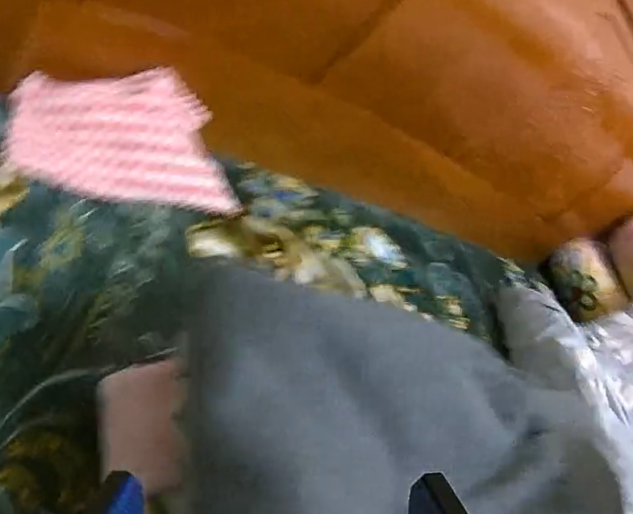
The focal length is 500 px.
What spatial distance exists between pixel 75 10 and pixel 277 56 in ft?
0.66

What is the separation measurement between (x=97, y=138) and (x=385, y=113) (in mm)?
334

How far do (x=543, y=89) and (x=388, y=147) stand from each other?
255 millimetres

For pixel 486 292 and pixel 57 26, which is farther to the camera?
pixel 486 292

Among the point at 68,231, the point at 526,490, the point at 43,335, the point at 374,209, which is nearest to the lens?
the point at 526,490

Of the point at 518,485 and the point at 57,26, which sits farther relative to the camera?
the point at 57,26

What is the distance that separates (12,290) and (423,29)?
0.47 meters

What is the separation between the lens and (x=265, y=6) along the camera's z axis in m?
0.42

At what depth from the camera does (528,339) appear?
2.139 feet

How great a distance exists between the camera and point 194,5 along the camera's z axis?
39.3cm

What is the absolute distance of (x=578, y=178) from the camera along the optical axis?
2.720ft

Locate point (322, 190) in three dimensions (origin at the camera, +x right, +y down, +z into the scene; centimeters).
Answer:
(0.9, -8.6, 63.1)

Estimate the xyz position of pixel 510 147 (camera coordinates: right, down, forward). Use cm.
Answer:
(29.4, -17.3, 69.8)

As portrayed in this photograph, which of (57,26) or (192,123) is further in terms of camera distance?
(192,123)

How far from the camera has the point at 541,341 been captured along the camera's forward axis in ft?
2.08

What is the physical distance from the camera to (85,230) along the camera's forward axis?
0.34 m

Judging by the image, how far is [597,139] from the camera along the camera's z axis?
2.490 feet

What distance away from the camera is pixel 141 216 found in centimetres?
39.4

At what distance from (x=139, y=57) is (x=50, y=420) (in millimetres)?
328

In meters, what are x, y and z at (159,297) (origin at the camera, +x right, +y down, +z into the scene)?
(-0.118, 0.029, 0.357)

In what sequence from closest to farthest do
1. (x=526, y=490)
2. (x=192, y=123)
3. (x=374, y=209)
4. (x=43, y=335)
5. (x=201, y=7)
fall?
1. (x=526, y=490)
2. (x=43, y=335)
3. (x=201, y=7)
4. (x=192, y=123)
5. (x=374, y=209)

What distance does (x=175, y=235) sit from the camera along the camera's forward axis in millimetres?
406

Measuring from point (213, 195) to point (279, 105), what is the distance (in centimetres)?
13.5
